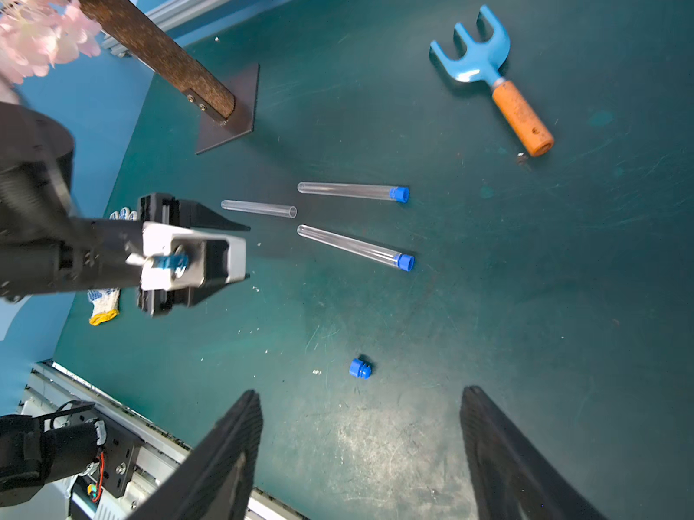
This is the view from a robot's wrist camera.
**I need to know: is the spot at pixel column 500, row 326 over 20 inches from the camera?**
No

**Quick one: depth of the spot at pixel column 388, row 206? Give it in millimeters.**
344 millimeters or so.

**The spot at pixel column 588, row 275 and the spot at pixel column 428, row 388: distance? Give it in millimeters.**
About 167 millimeters.

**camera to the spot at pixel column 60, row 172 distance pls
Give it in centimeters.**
Around 20.0 centimeters.

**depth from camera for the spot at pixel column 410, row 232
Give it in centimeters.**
I'd estimate 32.5 centimeters.

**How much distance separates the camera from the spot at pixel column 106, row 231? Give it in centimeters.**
About 23.9 centimeters from the camera.

